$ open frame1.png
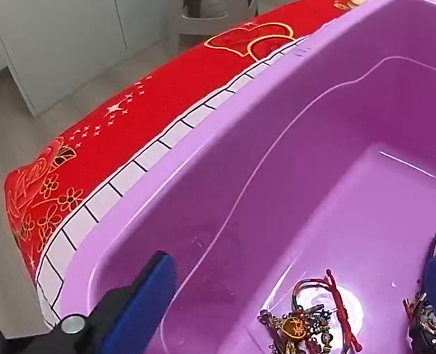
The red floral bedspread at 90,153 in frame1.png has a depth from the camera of 42.1cm.
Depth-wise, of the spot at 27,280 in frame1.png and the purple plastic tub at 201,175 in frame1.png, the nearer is the purple plastic tub at 201,175 in frame1.png.
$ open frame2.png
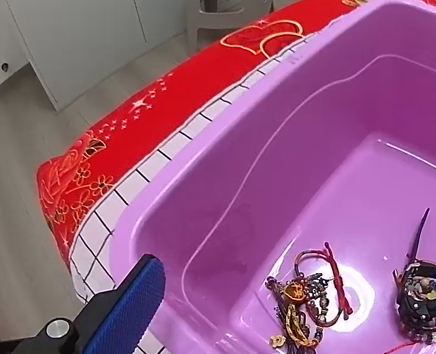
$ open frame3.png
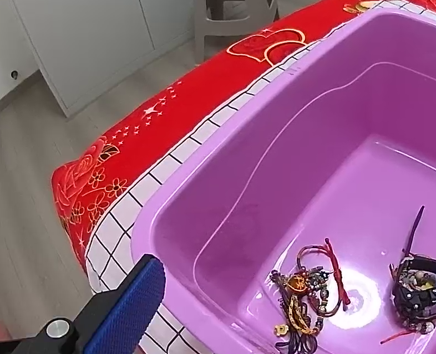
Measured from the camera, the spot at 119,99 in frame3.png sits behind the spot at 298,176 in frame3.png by 115.7cm.
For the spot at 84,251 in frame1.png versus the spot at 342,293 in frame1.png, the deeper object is the spot at 342,293 in frame1.png.
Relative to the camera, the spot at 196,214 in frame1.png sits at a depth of 16.2cm.
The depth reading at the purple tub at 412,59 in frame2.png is 30.1cm.
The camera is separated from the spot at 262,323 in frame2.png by 30.1cm.
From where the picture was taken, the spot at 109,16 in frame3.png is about 130.7cm away.
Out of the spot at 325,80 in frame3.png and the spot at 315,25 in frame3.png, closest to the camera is the spot at 325,80 in frame3.png.
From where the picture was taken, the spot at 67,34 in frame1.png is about 122.3cm away.
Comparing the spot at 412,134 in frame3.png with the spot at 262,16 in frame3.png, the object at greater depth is the spot at 262,16 in frame3.png.
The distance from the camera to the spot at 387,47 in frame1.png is 26.5cm.
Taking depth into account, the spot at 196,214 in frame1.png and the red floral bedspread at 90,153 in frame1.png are 30.7cm apart.
